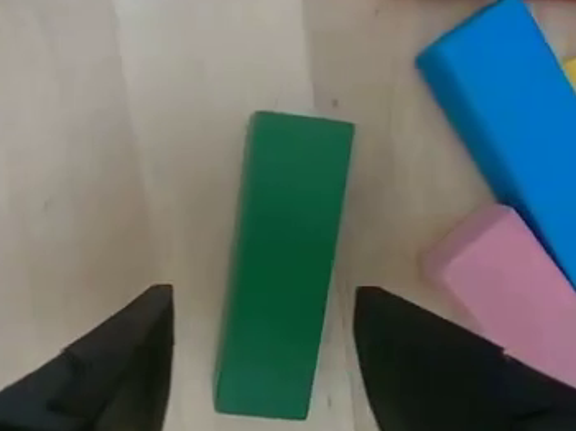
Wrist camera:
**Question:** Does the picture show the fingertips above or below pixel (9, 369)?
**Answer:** above

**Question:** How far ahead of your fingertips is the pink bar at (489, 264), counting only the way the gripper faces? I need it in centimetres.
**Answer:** roughly 2.2 centimetres

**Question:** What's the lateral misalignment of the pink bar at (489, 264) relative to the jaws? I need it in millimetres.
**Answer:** right 56 millimetres

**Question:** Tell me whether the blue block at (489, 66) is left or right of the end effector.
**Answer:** right

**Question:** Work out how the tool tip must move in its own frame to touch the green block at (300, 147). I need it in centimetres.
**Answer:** right 0.8 centimetres, then up 3.2 centimetres, then forward 1.9 centimetres

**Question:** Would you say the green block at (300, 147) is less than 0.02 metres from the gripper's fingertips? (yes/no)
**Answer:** no

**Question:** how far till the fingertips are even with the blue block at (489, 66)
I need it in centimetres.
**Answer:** roughly 3.2 centimetres

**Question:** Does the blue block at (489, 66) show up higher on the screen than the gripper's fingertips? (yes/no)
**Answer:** yes

